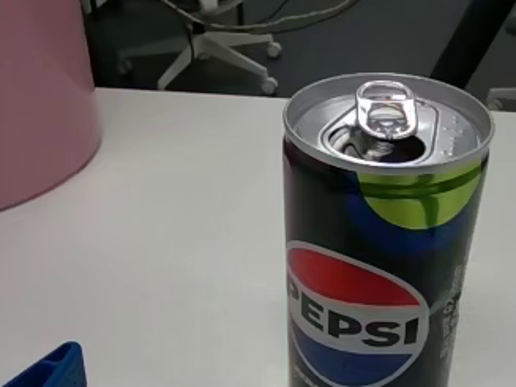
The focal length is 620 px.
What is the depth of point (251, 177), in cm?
32.6
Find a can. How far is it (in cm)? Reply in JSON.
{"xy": [385, 259], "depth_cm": 14.6}
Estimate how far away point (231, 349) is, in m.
0.22
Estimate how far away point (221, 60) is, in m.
2.75
